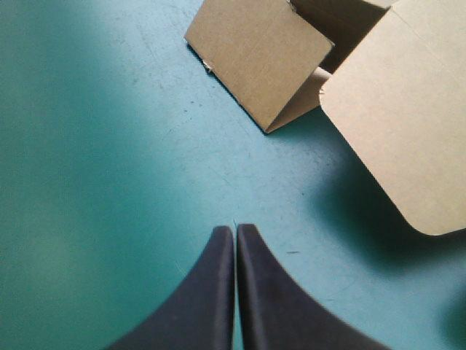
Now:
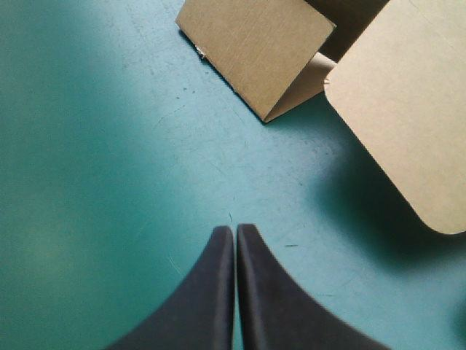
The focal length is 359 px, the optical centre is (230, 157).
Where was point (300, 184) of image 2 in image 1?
[301, 193]
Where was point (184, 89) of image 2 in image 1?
[192, 102]
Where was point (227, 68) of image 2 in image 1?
[232, 82]
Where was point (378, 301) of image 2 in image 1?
[376, 306]
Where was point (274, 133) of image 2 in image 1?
[276, 144]
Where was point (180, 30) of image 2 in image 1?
[189, 46]
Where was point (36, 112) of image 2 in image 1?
[50, 124]
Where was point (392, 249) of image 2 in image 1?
[390, 256]
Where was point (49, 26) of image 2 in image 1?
[63, 42]
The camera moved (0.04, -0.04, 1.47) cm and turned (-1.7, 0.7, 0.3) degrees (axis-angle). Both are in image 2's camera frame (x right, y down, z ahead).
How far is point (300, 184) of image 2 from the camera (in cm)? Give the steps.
Same point in image 1: (301, 193)
Lens distortion: small
Without the rotation = (301, 193) rotated by (1.7, -0.7, -0.3) degrees = (296, 182)
Disparity in x = 296 − 300 = -4 px, too small to triangulate
Depth by eye ≈ 29.4 cm
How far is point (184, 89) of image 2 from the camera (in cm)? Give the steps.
Same point in image 1: (192, 102)
Lens distortion: small
Without the rotation = (192, 102) rotated by (1.7, -0.7, -0.3) degrees = (187, 91)
Disparity in x = 187 − 184 = 3 px, too small to triangulate
Depth by eye ≈ 36.7 cm
